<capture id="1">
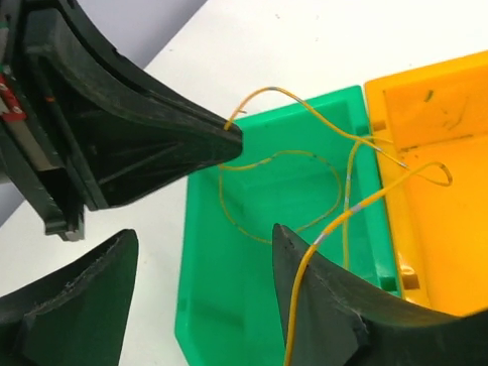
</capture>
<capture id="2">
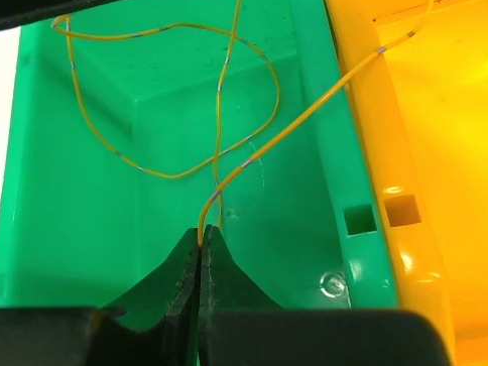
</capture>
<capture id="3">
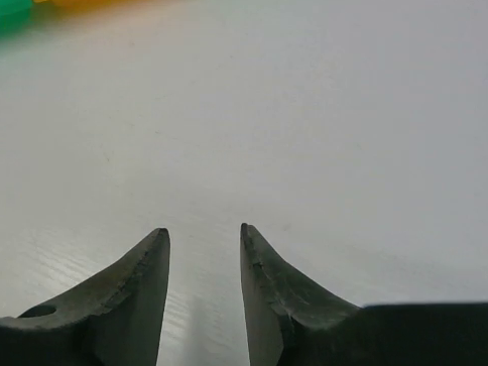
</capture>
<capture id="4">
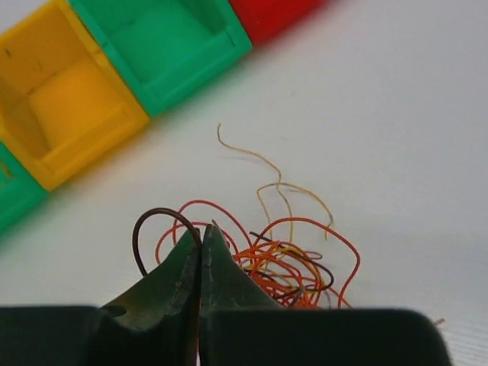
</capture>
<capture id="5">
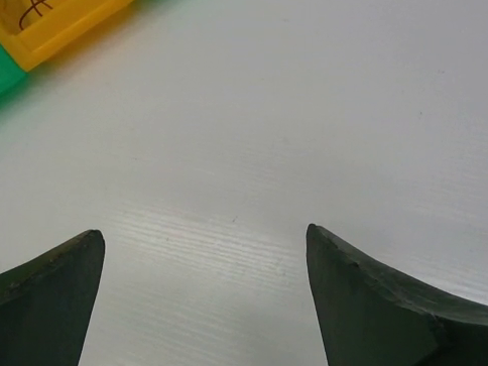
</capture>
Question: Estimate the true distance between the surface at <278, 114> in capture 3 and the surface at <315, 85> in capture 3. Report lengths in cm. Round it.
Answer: 3

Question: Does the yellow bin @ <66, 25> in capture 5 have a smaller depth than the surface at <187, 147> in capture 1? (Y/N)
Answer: N

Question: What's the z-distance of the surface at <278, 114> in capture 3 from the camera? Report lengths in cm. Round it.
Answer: 24

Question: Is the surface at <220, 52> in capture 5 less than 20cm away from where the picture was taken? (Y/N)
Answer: N

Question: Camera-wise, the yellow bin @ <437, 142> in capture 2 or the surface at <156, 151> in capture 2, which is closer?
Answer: yellow bin @ <437, 142> in capture 2

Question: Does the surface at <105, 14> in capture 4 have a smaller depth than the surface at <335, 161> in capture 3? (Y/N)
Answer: N

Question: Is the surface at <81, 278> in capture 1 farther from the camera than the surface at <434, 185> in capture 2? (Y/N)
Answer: N

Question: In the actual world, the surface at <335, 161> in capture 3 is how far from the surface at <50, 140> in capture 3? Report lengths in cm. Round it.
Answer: 17

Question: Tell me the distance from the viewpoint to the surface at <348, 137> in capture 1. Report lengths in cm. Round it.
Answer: 25

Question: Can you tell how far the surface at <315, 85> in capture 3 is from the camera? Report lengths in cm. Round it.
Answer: 26

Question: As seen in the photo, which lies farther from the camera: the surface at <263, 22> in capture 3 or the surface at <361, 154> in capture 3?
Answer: surface at <263, 22> in capture 3

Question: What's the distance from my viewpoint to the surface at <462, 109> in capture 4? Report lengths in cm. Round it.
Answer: 33

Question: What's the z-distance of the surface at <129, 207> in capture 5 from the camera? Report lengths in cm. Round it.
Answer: 30

